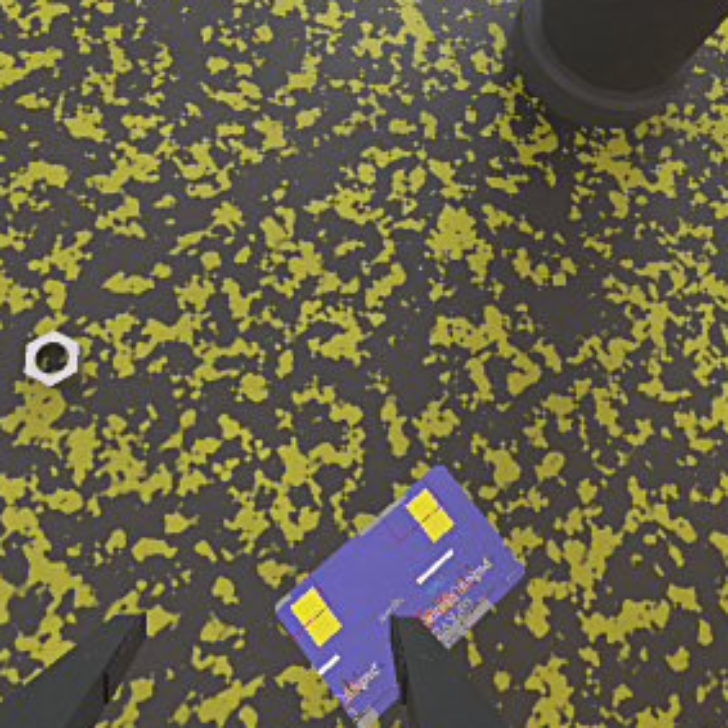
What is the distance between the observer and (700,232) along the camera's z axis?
0.340m

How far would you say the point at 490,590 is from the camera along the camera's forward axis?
29.1 cm

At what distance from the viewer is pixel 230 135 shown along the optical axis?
1.035 ft

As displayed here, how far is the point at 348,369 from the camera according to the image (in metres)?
0.301

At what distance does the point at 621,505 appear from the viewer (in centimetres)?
30.6

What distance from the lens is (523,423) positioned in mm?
308

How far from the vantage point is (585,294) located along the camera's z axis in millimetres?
324

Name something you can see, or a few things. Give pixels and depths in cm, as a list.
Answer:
- card [397,572]: 28.7 cm
- nut [45,348]: 27.9 cm
